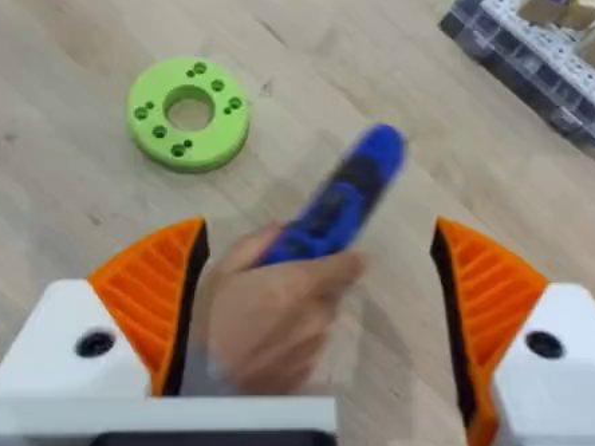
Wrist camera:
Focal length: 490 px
Is the separation between the surface at x=385, y=75 and the camera under 200 millimetres? Answer in JSON.
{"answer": false}
Let me know the depth of the surface at x=373, y=296. Answer in millimeters. Answer in JSON.
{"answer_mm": 391}
Estimate the distance from the camera to the surface at x=584, y=162. Answer in millimeters. Answer in JSON.
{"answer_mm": 385}
For the log: distance between the surface at x=584, y=162 and the surface at x=373, y=296 in millimeters? Answer in JSON.
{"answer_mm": 200}
